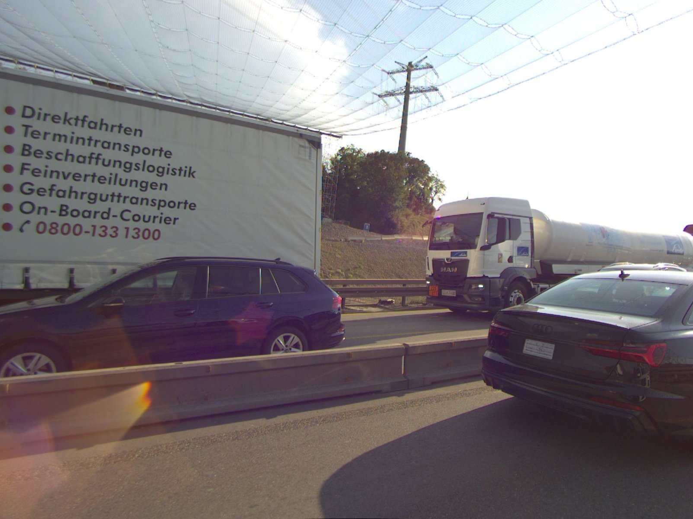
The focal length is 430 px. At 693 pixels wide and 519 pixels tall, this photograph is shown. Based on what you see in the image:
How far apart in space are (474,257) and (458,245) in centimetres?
58

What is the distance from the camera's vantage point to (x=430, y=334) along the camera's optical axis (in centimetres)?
861

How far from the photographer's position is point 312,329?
19.1 feet

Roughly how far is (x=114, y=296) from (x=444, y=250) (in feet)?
29.5

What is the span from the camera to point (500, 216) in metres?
11.5

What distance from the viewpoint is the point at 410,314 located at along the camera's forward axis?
11.7 m

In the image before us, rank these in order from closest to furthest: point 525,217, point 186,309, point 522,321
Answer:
1. point 522,321
2. point 186,309
3. point 525,217

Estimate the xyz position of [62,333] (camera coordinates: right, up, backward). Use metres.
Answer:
(-2.88, -0.72, -4.39)

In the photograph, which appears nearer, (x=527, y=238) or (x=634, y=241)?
(x=527, y=238)

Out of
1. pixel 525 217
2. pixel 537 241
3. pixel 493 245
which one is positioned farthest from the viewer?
pixel 537 241

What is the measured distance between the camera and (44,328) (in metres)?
4.26

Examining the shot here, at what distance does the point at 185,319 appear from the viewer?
491cm

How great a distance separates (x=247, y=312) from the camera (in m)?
5.24

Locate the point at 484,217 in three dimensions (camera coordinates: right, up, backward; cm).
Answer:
(372, 108, -1134)

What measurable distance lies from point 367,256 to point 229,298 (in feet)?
241

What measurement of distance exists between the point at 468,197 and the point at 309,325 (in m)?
7.45

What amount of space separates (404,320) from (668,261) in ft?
44.1

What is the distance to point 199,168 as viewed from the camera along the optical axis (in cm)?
757

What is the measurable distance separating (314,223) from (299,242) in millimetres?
499

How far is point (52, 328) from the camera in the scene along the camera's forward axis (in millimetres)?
4272

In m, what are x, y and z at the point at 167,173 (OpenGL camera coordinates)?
(-3.02, 1.41, -7.31)

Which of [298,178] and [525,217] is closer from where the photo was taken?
[298,178]

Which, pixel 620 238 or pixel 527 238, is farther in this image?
pixel 620 238
